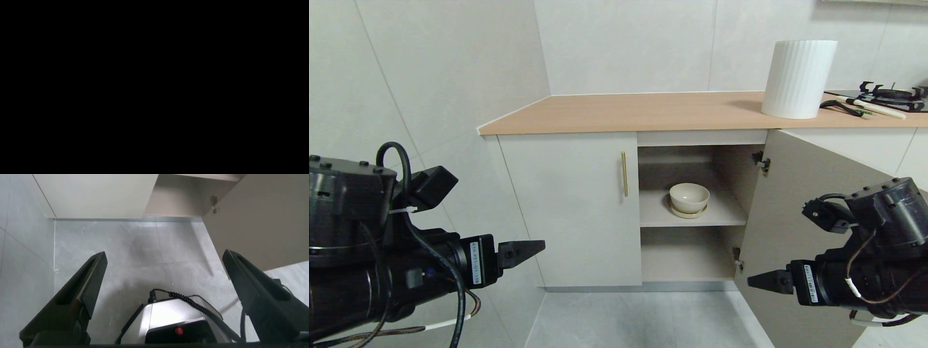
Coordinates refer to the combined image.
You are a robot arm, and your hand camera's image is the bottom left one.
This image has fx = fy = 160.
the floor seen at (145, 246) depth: 0.90 m
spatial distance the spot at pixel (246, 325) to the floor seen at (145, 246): 0.76 m
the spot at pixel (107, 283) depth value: 0.79 m
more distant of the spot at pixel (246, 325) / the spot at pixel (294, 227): The spot at pixel (246, 325)
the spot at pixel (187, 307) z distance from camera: 0.61 m
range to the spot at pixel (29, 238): 0.51 m
